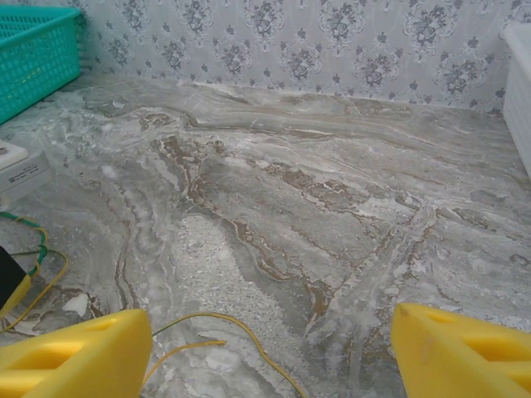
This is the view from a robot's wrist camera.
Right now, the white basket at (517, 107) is 41.6 centimetres from the gripper tips.
